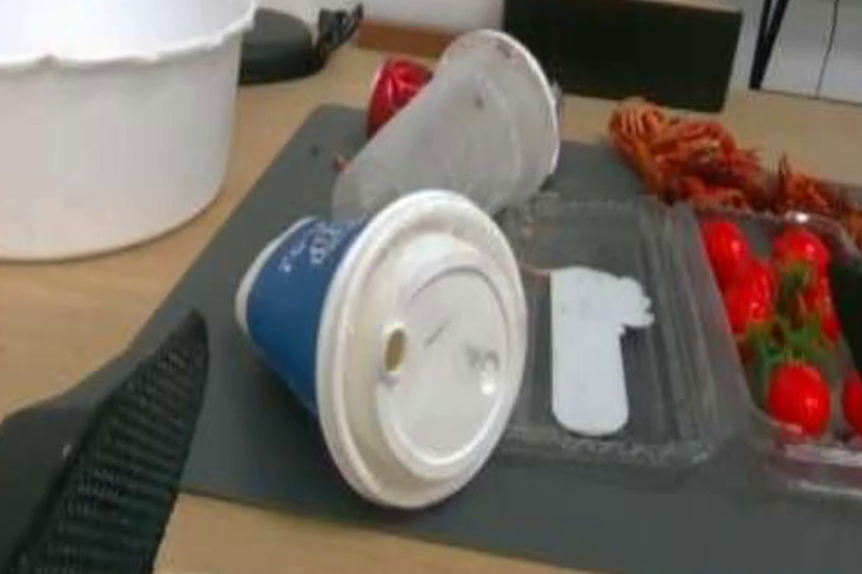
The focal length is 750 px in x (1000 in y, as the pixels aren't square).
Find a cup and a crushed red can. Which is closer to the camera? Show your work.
Cup: at (474, 137), depth ≈ 41.9 cm
Crushed red can: at (391, 76), depth ≈ 53.7 cm
Comparison: 41.9 < 53.7
Answer: cup
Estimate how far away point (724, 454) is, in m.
0.300
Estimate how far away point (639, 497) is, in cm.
29.2
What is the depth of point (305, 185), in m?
0.505
